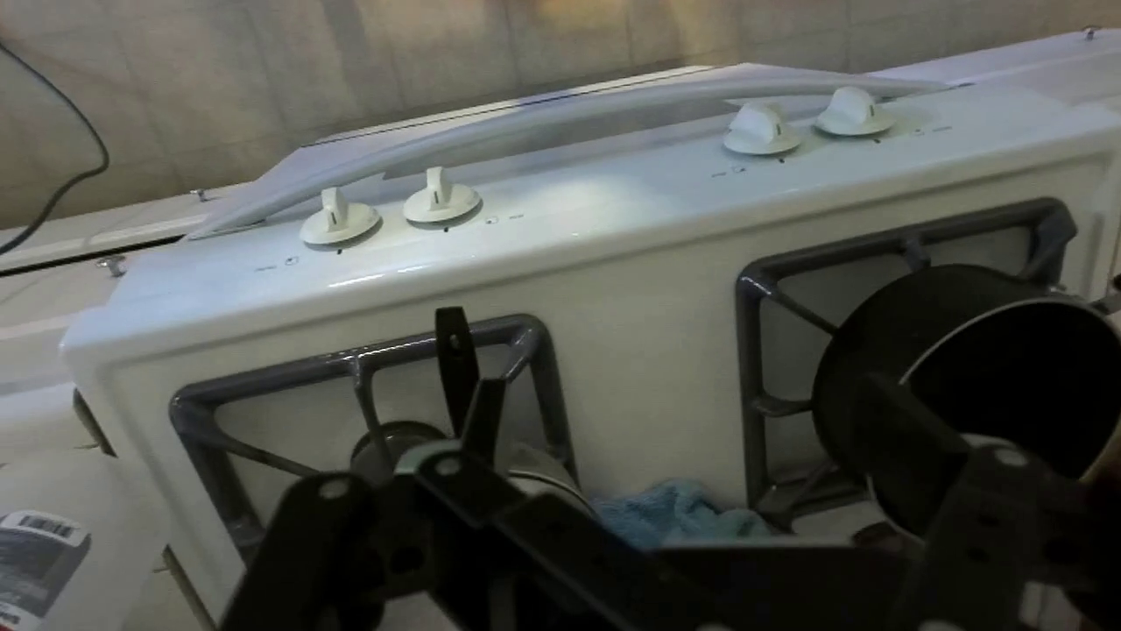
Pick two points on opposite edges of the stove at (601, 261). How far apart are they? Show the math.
Actual size ≈ 33.5 cm
Opposite edges: (577, 98), (637, 491)
Apparent size = √((637 - 577)² + (491 - 98)²) = 398 px
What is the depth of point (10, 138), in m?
1.179
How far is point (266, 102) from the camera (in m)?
1.227
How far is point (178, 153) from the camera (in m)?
1.238
